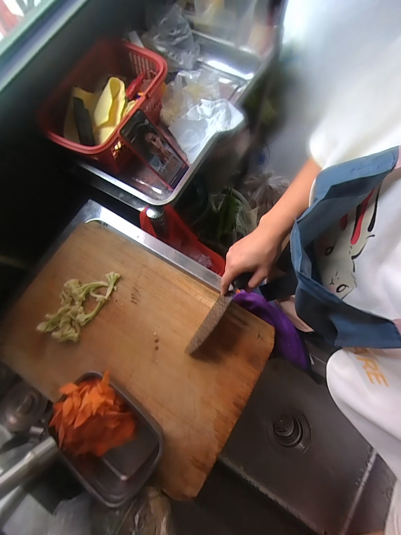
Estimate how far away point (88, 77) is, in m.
0.446
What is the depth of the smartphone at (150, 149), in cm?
48.6
